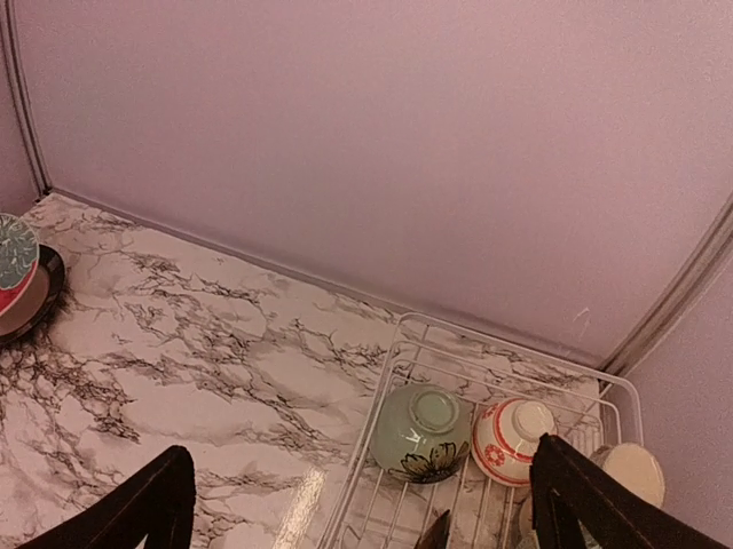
**To open up the sideways distance to the flower seen at [420, 471], should the arm shift left or right as seen by the wrist camera?**
Left

**Which sideways error, left or right from the camera's view, does the flower seen at [420, 471] have when the gripper is the reference?**
Right

